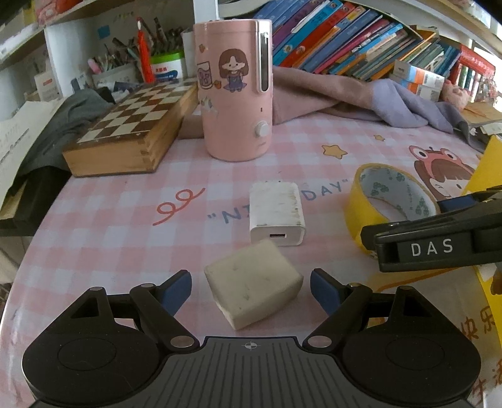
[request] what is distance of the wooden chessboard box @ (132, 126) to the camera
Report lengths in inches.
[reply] 10.0 in
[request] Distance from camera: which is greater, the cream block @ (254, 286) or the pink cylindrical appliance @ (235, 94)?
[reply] the pink cylindrical appliance
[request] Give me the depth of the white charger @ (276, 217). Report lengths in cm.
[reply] 17.9 cm
